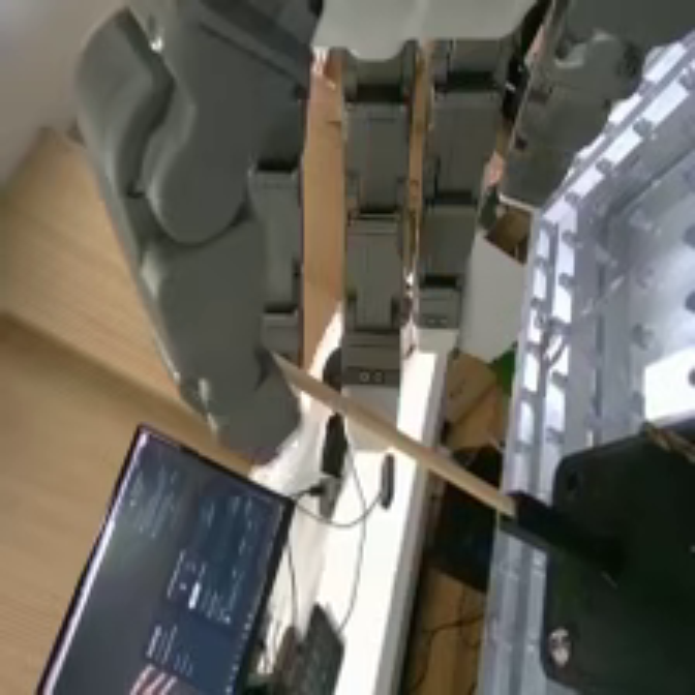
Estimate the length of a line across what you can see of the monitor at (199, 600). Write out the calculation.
True size ~ 31.7 cm
Opposite edges: (91, 559), (259, 624)
Apparent size = sqrt((259 - 91)**2 + (624 - 559)**2) = 180 px
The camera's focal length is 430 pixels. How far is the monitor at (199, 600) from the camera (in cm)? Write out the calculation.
Depth = focal length * true size / apparent size = 430 * 31.7 / 180 = 75.7 cm
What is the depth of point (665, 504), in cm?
14.1
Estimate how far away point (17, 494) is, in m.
2.20
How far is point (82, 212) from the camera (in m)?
2.46
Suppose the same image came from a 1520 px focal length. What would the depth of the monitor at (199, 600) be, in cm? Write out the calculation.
Depth = focal length * true size / apparent size = 1520 * 31.7 / 180 = 267.7 cm
